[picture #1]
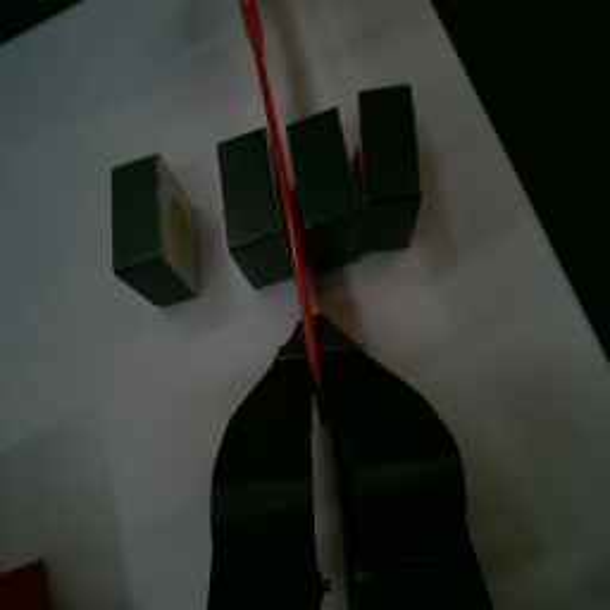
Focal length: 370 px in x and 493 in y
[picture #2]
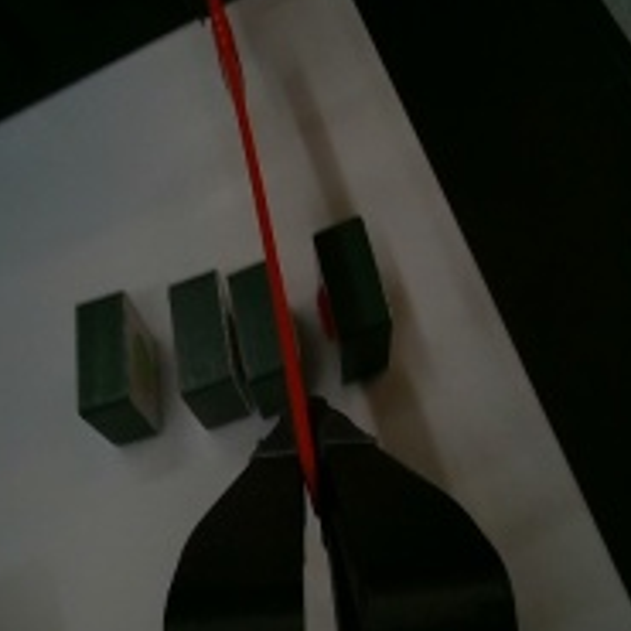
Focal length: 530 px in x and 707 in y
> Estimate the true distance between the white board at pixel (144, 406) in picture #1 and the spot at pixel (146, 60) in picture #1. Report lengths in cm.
13.0 centimetres
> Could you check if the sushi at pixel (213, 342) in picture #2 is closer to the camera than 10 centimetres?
no
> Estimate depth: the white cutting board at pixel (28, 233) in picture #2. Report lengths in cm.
The white cutting board at pixel (28, 233) in picture #2 sits about 29.3 centimetres away.
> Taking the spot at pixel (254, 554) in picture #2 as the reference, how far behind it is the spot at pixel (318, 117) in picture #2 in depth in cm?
It's 21.4 centimetres deeper.
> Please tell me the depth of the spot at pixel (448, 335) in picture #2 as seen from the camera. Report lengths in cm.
24.6 centimetres.
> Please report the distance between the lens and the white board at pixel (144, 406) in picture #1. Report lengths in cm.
16.1 centimetres.
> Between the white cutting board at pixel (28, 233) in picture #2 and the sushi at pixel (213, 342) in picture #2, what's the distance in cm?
I get 14.9 centimetres.
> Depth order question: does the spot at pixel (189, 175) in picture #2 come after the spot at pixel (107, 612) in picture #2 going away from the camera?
yes
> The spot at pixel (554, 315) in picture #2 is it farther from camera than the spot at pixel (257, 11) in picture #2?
no
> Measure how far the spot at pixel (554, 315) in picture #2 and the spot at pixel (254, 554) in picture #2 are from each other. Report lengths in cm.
20.7 centimetres or so.
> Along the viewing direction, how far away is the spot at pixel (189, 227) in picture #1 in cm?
Maybe 16.1 centimetres.
